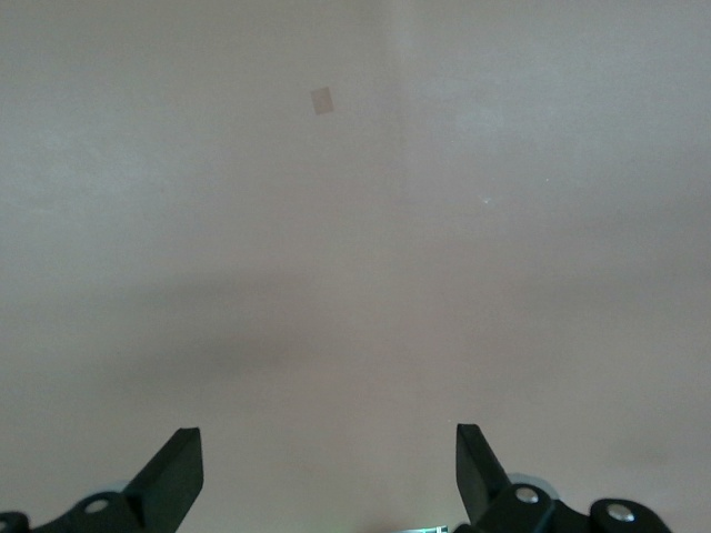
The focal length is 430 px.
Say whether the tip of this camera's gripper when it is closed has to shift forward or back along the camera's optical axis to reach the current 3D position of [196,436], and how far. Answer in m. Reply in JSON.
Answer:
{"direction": "back", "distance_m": 0.019}

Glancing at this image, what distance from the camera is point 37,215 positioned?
55.6 centimetres

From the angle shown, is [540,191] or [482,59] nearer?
[482,59]

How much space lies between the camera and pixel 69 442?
62.3cm

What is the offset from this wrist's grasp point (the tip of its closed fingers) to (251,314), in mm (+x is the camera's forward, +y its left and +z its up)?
(425, 136, 3)

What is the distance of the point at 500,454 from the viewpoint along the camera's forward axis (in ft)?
2.099

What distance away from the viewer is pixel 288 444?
2.068 feet

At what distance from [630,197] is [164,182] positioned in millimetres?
608

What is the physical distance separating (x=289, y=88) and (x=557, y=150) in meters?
0.349

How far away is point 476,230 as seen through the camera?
57.0 cm

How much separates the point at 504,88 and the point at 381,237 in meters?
0.241

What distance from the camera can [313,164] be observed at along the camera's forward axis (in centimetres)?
55.0

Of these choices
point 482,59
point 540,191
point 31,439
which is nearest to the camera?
point 482,59

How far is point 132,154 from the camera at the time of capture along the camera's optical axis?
543 mm

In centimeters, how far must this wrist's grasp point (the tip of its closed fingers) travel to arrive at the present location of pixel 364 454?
51.7

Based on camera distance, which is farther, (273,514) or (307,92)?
(273,514)

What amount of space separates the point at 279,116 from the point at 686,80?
1.677ft

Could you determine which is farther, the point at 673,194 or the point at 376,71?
the point at 673,194

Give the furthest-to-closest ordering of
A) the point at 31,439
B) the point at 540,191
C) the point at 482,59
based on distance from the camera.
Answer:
the point at 31,439 > the point at 540,191 > the point at 482,59

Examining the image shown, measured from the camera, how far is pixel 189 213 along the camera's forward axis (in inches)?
22.05

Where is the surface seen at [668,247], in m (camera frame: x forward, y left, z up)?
(0.579, -0.420, 0.033)

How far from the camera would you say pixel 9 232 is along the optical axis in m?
0.560

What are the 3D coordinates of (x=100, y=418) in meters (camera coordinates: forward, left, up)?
(0.616, 0.373, -0.212)

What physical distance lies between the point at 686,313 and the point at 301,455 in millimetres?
585

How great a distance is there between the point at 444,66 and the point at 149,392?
0.593 metres

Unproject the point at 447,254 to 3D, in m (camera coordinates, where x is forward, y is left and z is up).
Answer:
(0.577, -0.118, 0.022)

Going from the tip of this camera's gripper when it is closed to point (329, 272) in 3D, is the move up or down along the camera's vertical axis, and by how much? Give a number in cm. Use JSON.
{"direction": "up", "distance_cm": 6.1}
